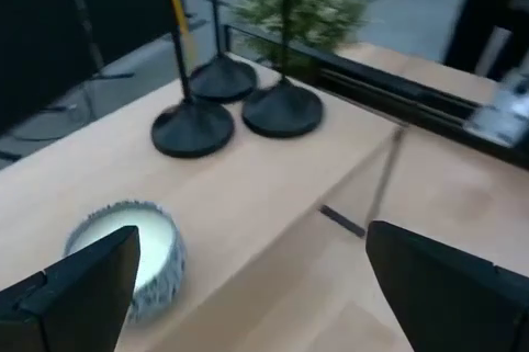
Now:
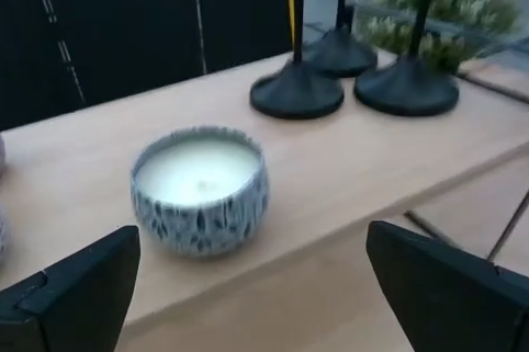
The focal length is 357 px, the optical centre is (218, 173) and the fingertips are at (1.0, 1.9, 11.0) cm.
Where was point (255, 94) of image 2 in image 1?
[156, 136]
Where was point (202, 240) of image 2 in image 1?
[138, 316]
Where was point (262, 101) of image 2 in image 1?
[164, 143]
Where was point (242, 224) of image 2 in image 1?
[168, 291]
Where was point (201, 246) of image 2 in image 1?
[138, 319]
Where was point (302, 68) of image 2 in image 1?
[194, 107]
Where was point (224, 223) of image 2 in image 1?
[153, 298]
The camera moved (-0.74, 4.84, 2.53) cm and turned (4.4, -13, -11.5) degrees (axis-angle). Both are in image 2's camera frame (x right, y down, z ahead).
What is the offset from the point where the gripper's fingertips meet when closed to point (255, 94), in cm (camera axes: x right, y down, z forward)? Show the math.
In image 1: (156, 136)
Lens distortion: small
Without the rotation = (156, 136) rotated by (-4.4, 13, 11.5) degrees = (243, 160)
Parallax in y = 160 - 94 = 66 px
Pixels from centre = 160 - 173 = -13 px
Depth = (focal length * move down - pixels from centre * move ahead) / parallax = (357 * 4.84 - (-13) * 2.53) / 66 = (1727.88 - (-32.89)) / 66 = 1760.77 / 66 = 26.7 cm
Right of the camera = (x - centre x) * depth / focal length = (255 - 218) * 26.7 / 357 = 2.8 cm
Down from the camera = (y - centre y) * depth / focal length = (94 - 173) * 26.7 / 357 = -5.9 cm
From the fingertips = (right, down, depth) - fingertips = (2.8, -5.9, 26.7) - (1.0, 1.9, 11.0) = (1.8, -7.8, 15.7) cm
Would the fingertips close on that exact spot? no
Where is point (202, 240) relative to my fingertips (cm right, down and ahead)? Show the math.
In image 1: (138, 316)
Lens distortion: small
Without the rotation = (138, 316) rotated by (-4.4, 13, 11.5) degrees = (189, 332)
Parallax in y = 332 - 240 = 92 px
Pixels from centre = 332 - 173 = 159 px
Depth = (focal length * move down - pixels from centre * move ahead) / parallax = (357 * 4.84 - 159 * 2.53) / 92 = (1727.88 - 402.27) / 92 = 1325.61 / 92 = 14.4 cm
Right of the camera = (x - centre x) * depth / focal length = (202 - 218) * 14.4 / 357 = -0.6 cm
Down from the camera = (y - centre y) * depth / focal length = (240 - 173) * 14.4 / 357 = 2.7 cm
From the fingertips = (right, down, depth) - fingertips = (-0.6, 2.7, 14.4) - (1.0, 1.9, 11.0) = (-1.6, 0.8, 3.4) cm
Would the fingertips close on that exact spot? no
